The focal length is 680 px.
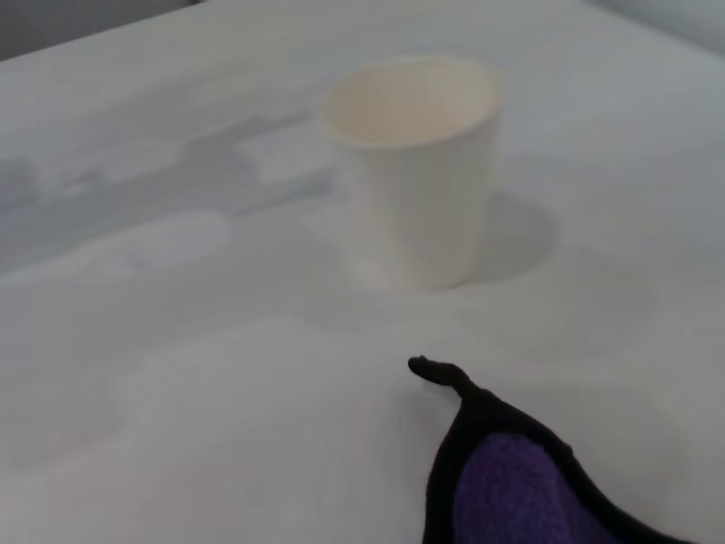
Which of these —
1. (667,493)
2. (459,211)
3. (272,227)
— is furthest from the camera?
(272,227)

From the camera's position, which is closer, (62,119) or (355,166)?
(355,166)

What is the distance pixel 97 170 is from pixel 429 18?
0.875 feet

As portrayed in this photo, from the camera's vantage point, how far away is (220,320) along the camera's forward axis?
11.86 inches

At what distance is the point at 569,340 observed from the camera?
10.67 inches

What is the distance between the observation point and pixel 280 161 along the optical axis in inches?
15.44

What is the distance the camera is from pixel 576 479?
22.3 cm

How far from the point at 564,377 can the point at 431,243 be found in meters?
0.073

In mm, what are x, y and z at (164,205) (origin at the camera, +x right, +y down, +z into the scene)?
(-111, -37, 372)

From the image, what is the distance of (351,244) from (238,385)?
0.305 feet

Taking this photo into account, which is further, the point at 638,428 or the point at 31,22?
the point at 31,22

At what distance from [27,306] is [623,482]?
0.874ft

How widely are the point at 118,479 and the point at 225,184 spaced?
0.600 ft

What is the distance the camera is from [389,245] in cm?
28.2

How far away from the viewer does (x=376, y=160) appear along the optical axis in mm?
242

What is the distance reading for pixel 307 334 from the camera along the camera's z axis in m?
0.288

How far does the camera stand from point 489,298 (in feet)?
0.960

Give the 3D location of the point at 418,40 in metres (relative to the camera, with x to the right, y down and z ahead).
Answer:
(0.035, -0.167, 0.493)

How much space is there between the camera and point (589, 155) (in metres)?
0.363

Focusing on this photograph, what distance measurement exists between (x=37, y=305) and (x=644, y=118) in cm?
32.8

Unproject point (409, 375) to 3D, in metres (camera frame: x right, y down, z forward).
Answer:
(0.015, 0.040, 0.266)

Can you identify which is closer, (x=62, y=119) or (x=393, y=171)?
(x=393, y=171)

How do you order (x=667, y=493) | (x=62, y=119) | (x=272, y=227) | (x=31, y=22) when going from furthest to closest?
(x=31, y=22), (x=62, y=119), (x=272, y=227), (x=667, y=493)
